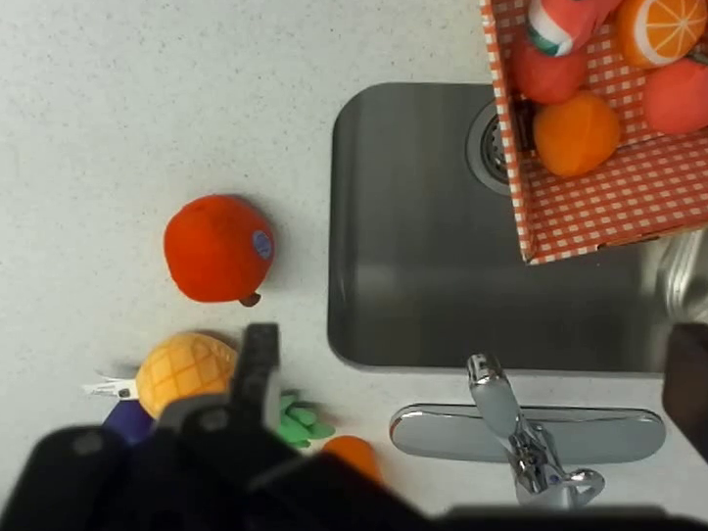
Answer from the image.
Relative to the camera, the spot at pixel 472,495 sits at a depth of 29.6 inches.
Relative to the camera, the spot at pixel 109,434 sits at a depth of 4.4 inches.
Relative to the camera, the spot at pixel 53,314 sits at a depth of 24.5 inches.
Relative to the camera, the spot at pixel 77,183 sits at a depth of 21.9 inches.
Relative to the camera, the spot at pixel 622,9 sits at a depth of 17.6 inches.
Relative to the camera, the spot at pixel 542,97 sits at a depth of 18.5 inches.
